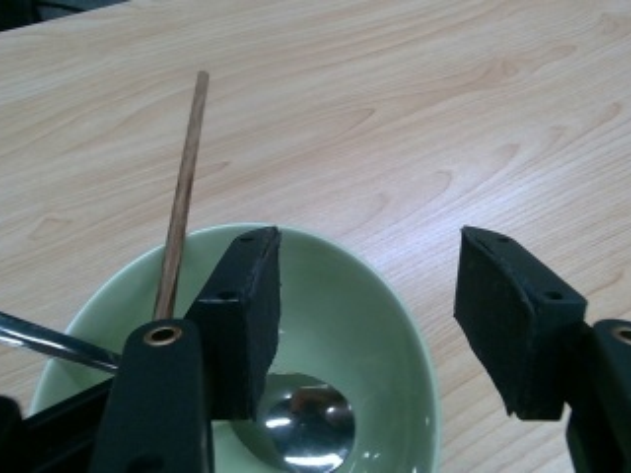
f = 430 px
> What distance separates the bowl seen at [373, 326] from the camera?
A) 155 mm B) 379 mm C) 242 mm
A
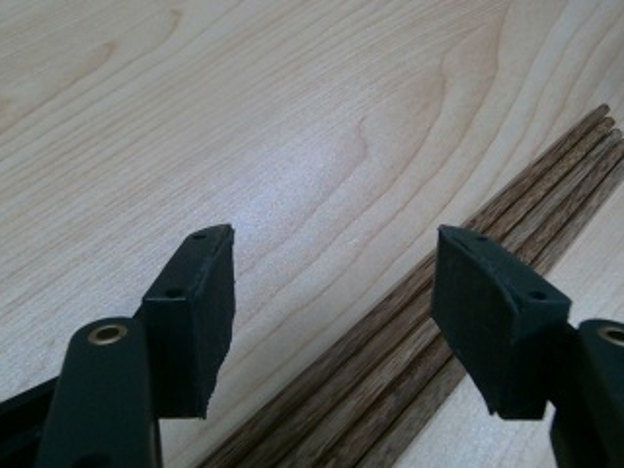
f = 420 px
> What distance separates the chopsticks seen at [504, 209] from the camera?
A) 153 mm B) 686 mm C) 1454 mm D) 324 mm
A
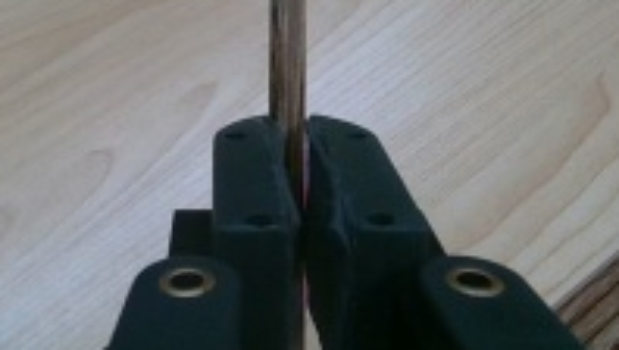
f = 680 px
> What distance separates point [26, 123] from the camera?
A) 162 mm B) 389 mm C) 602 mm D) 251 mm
D
